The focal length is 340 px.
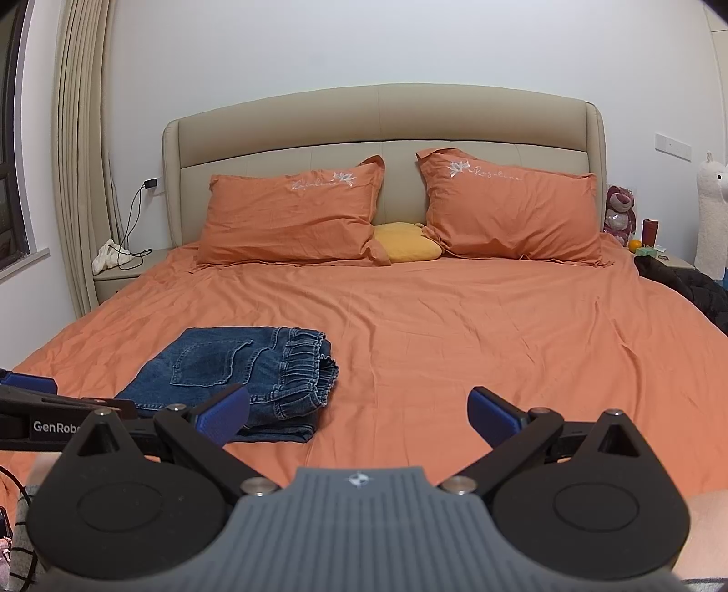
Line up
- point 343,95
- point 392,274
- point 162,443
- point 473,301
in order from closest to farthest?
point 162,443, point 473,301, point 392,274, point 343,95

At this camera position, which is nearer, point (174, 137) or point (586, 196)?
point (586, 196)

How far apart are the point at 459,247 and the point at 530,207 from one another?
0.288 metres

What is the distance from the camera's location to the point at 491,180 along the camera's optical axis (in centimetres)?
104.7

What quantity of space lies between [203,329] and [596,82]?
1.796 m

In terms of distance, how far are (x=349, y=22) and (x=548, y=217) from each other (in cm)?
113.5

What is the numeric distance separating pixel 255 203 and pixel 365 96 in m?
0.594

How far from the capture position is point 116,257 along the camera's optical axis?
1.390 metres

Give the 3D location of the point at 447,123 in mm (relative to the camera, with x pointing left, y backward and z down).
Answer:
(-306, -1151, -712)

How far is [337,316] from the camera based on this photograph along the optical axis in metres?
0.721

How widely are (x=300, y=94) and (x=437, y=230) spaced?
0.785m

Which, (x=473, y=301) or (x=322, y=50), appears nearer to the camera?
(x=473, y=301)

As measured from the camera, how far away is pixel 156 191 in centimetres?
141.8

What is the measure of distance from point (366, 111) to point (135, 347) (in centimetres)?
112.3

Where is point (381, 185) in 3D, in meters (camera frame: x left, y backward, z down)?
(-0.050, -1.211, -0.458)

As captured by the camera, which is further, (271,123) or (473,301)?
(271,123)

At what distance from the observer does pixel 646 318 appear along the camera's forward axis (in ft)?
2.072

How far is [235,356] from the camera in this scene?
473mm

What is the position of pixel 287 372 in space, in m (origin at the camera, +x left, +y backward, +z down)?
(0.108, -0.437, 0.085)

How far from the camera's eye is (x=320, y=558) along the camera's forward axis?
0.039m

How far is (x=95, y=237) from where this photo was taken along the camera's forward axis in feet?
4.383

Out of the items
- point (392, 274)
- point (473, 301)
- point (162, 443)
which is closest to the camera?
point (162, 443)

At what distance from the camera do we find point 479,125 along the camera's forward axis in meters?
1.145
